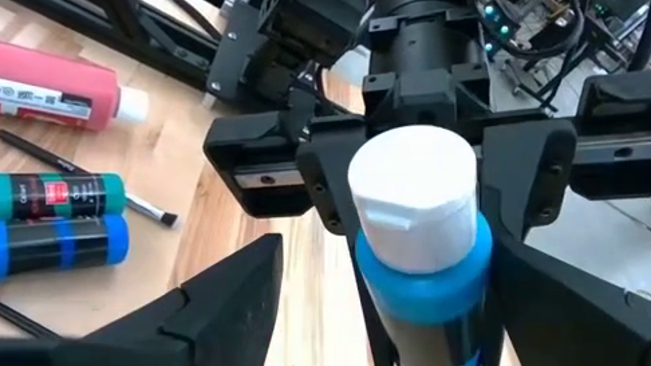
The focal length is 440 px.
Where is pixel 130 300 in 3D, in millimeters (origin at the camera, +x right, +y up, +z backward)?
(-130, -79, -296)

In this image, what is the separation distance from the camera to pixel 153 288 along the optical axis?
0.310 m

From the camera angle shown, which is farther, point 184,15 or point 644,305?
point 184,15

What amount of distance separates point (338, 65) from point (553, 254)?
8.349 ft

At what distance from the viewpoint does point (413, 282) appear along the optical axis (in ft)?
0.324

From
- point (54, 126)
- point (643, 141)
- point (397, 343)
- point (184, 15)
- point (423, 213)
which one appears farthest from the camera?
point (184, 15)

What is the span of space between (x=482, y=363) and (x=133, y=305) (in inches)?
9.63

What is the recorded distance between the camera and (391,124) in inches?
6.62

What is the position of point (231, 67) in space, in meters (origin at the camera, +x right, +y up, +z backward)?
(-0.102, 0.125, -0.475)

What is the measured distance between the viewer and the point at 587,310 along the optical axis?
0.068 m

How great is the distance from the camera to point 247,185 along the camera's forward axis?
0.201 m

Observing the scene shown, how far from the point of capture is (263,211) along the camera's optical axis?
0.699 ft

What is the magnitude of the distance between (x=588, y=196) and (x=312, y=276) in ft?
0.850

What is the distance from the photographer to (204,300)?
2.81 inches

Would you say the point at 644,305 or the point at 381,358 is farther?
the point at 381,358

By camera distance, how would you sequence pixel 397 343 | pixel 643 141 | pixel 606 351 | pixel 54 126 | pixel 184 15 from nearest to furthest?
pixel 606 351
pixel 397 343
pixel 643 141
pixel 54 126
pixel 184 15

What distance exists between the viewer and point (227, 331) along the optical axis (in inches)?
2.83

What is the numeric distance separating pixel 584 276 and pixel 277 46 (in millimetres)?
402

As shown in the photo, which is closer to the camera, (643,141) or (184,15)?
(643,141)

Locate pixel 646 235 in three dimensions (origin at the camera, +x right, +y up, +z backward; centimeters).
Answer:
(305.6, -49.7, -395.7)

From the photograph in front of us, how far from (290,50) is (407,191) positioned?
378 millimetres

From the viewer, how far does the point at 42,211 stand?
273 millimetres

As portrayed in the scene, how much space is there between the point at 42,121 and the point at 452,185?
35.5 centimetres
